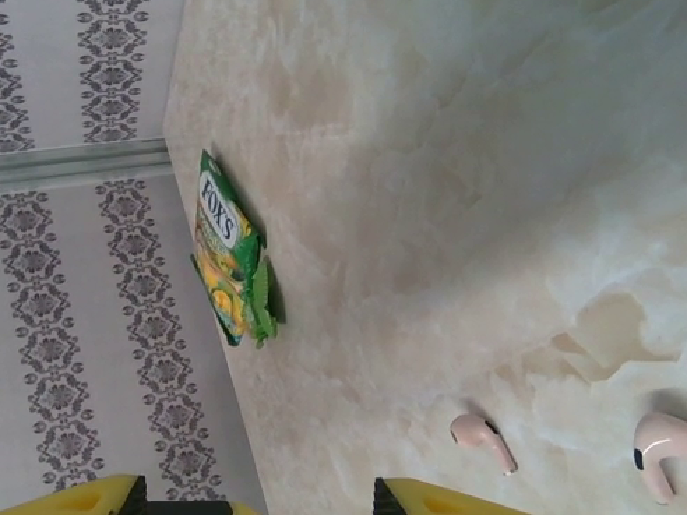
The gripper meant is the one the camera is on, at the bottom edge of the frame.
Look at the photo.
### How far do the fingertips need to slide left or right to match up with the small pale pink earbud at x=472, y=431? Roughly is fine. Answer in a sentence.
Lining my fingers up with the small pale pink earbud at x=472, y=431 takes a sideways move of 0.10 m to the right.

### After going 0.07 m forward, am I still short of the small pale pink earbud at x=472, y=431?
yes

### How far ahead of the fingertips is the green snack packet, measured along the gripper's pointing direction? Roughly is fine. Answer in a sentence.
Projected onto the approach axis, the distance from the fingertips to the green snack packet comes to 0.40 m.

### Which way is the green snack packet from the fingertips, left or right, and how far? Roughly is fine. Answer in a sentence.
The side offset from the fingertips to the green snack packet works out to 0.03 m to the left.

